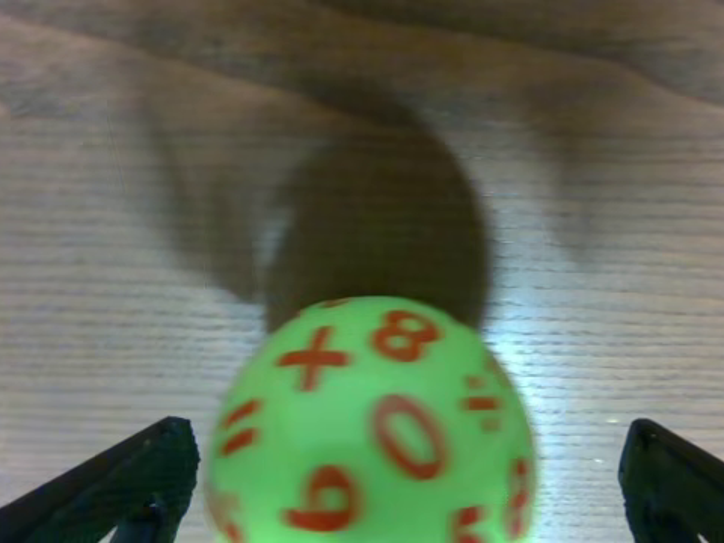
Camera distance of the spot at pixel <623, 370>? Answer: 13.2 cm
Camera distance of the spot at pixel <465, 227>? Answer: 11.7 cm
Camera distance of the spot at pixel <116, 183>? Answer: 11.8 cm
